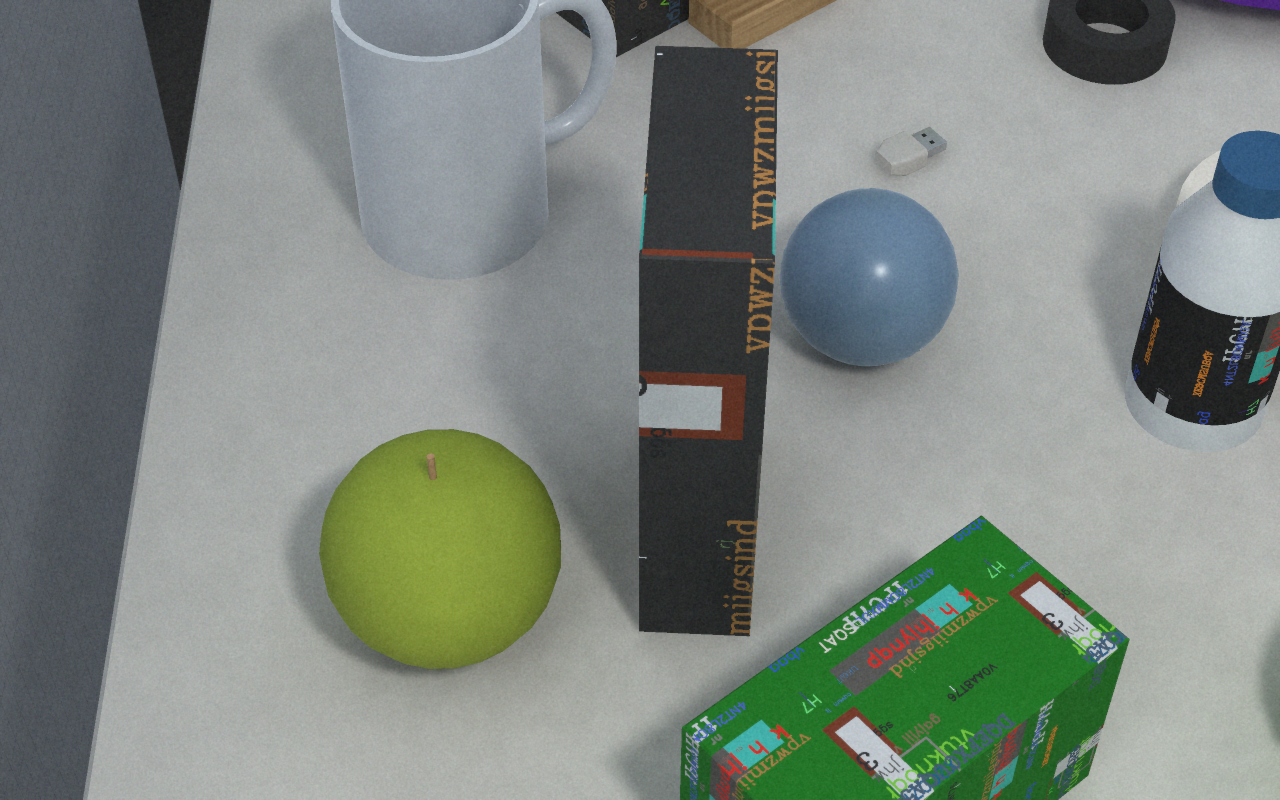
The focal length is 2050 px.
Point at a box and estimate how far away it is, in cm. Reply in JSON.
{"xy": [704, 334], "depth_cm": 59.2}
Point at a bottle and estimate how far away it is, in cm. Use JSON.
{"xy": [1214, 307], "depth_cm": 70.5}
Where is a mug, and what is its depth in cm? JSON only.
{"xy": [456, 125], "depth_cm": 76.0}
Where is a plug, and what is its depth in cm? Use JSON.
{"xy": [909, 151], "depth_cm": 85.4}
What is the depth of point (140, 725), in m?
0.678
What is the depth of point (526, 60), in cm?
76.2
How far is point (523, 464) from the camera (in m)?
0.675
